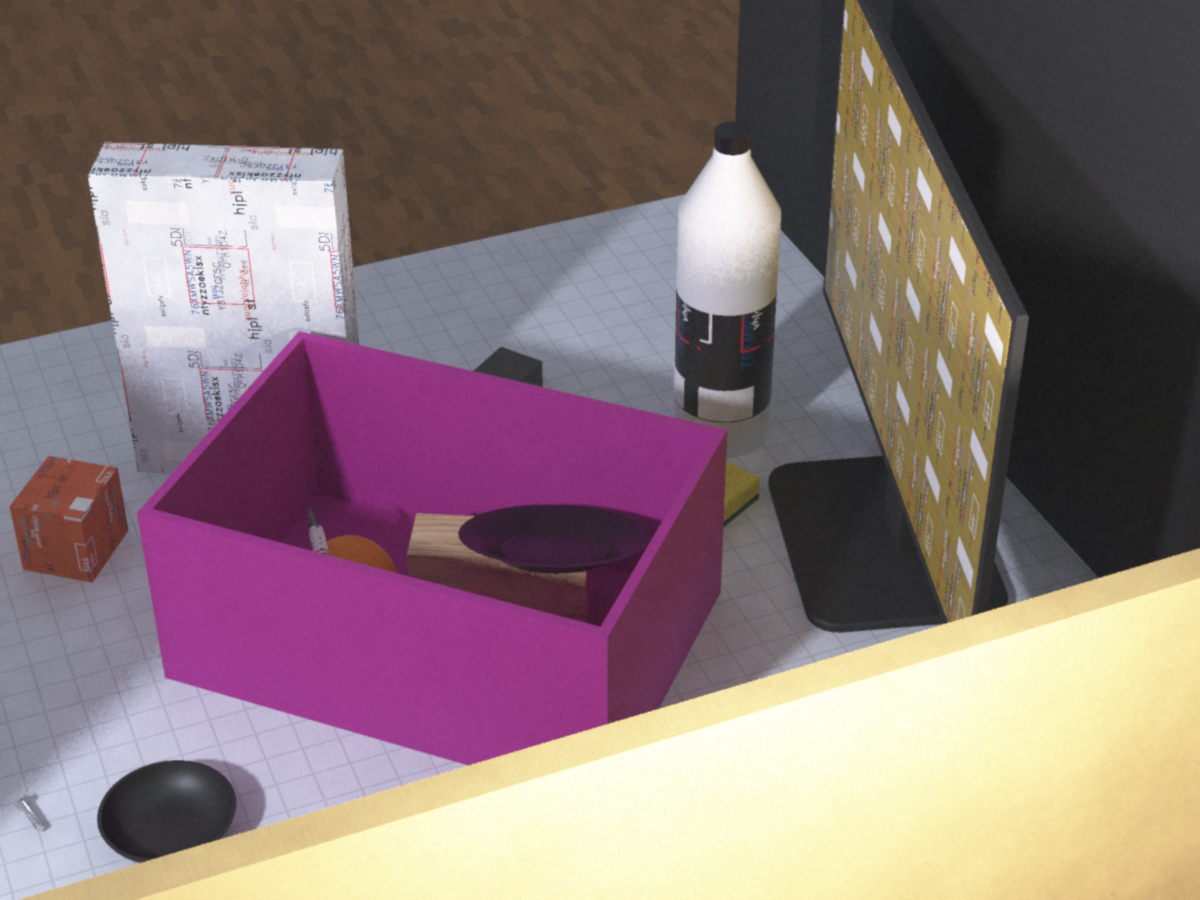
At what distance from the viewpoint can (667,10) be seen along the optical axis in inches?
172.62

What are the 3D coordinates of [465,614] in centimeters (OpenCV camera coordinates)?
(-9.7, 11.8, 156.8)

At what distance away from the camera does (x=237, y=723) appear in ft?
5.580

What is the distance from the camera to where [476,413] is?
179.7 centimetres

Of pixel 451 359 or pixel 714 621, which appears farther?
pixel 451 359

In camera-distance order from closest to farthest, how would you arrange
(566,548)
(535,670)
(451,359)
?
(535,670), (566,548), (451,359)

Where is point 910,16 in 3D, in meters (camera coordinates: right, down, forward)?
(0.272, -0.379, 1.907)

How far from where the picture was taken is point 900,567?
183.1 cm

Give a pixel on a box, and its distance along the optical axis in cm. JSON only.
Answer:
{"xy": [215, 275], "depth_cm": 181.8}

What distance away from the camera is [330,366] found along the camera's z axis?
1.828 m

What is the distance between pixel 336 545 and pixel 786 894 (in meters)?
0.706

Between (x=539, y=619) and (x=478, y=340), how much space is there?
0.623m

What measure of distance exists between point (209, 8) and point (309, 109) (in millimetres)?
489

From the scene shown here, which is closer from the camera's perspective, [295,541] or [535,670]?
[535,670]

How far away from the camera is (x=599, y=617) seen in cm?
179.3

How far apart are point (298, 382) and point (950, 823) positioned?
84.7 centimetres

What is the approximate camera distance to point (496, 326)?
7.009 ft

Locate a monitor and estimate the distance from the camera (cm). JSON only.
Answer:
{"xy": [909, 369], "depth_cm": 171.3}

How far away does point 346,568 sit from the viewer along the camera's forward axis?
5.206ft
